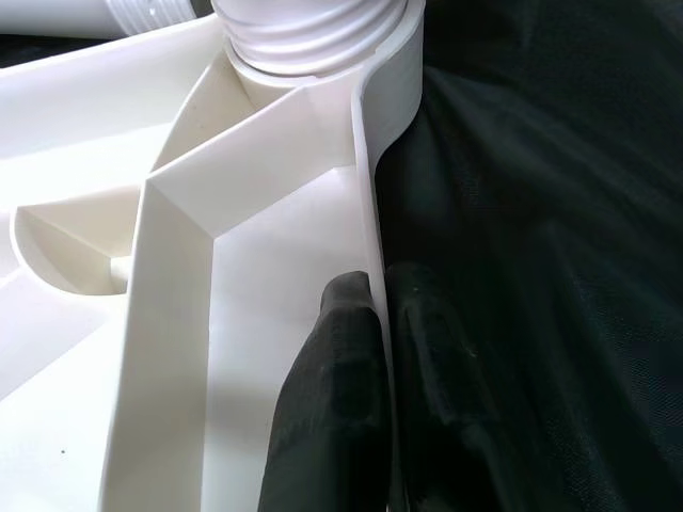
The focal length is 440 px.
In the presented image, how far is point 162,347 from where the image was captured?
0.113 m

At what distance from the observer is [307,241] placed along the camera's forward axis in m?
0.137

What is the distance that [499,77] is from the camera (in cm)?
13.5

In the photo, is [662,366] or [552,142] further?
[552,142]

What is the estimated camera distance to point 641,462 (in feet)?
0.292

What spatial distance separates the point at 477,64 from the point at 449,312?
0.097 metres

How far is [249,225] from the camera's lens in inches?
5.73

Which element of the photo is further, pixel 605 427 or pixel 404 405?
pixel 605 427

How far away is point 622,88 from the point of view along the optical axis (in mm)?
126

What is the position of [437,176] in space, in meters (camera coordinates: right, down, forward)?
(0.026, -0.023, 0.126)

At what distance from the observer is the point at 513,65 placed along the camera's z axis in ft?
0.445

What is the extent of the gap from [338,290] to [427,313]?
17 millimetres

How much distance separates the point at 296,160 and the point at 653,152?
100 mm

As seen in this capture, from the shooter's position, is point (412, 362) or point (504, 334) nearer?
point (412, 362)

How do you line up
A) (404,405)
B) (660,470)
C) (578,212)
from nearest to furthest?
(404,405)
(660,470)
(578,212)

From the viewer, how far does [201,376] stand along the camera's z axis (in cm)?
12.3

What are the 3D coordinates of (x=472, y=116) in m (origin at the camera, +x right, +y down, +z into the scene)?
(0.038, -0.042, 0.132)

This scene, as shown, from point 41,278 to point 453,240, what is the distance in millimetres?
126

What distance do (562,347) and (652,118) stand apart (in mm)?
72

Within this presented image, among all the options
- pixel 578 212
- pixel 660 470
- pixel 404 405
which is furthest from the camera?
pixel 578 212

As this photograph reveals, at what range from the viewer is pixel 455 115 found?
0.133 meters

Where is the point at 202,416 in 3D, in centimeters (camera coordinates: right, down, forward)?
(-3.9, 4.4, 11.8)
